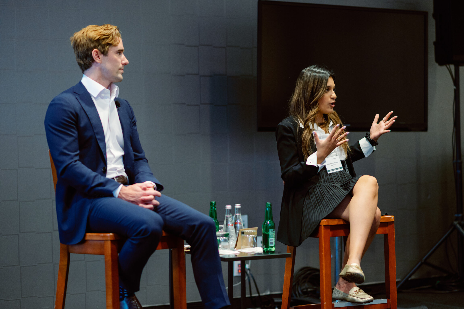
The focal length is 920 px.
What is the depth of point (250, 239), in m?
4.801
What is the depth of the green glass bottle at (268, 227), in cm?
485.9
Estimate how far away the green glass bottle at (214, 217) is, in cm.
508.2
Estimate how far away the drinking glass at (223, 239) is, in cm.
489.1
